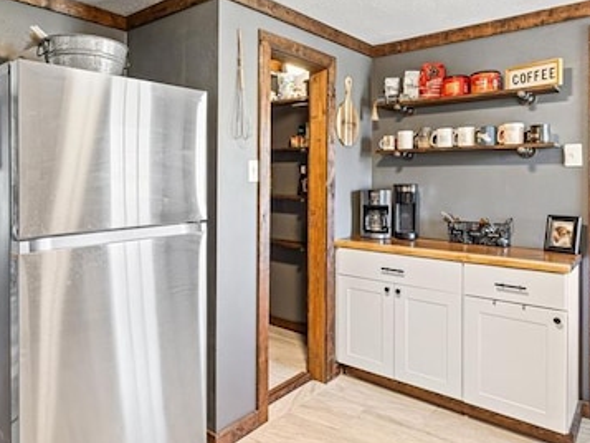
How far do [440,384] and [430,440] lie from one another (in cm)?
37

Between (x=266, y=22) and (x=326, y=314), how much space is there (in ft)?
6.15

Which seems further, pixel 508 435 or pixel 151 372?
pixel 508 435

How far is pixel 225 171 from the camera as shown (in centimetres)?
231

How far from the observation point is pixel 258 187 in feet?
8.29

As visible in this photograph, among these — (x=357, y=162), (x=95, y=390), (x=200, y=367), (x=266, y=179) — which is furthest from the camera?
(x=357, y=162)

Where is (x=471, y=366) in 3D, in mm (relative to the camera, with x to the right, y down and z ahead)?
(941, 774, 2733)

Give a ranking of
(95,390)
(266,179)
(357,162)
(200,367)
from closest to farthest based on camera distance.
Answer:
(95,390) → (200,367) → (266,179) → (357,162)

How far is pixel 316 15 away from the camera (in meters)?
2.75

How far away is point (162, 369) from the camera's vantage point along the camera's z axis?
1991mm

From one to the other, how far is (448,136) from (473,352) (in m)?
1.31

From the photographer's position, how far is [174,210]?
6.52 feet

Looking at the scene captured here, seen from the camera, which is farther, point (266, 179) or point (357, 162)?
point (357, 162)

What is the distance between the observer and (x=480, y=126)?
3101 millimetres

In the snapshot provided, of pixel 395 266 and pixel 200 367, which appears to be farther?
pixel 395 266

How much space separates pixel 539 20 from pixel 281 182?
2.16 m

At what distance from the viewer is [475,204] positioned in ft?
10.5

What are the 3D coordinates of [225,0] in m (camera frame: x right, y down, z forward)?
(-0.35, -1.10, 2.19)

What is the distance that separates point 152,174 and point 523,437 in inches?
90.9

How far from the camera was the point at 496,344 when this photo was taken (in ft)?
8.70

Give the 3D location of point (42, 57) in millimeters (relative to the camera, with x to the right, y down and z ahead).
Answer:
(-1133, -736, 1893)

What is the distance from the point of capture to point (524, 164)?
300 centimetres

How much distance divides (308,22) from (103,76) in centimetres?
153
